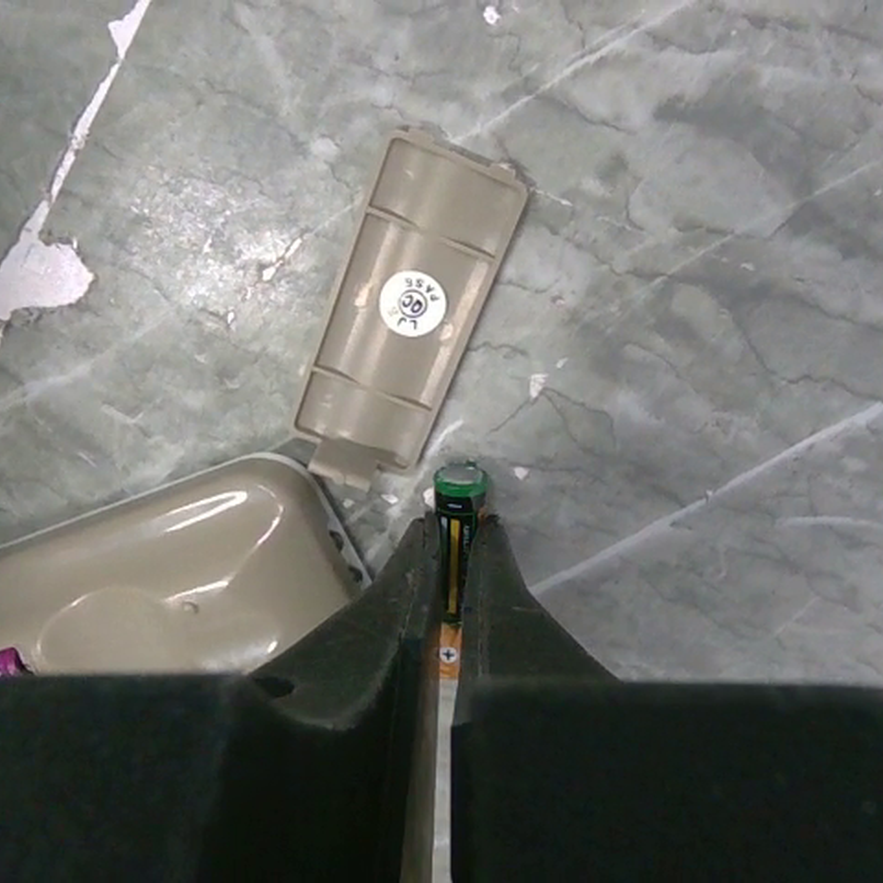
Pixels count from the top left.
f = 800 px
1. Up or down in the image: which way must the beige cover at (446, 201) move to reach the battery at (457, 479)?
down
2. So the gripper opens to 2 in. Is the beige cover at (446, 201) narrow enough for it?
yes
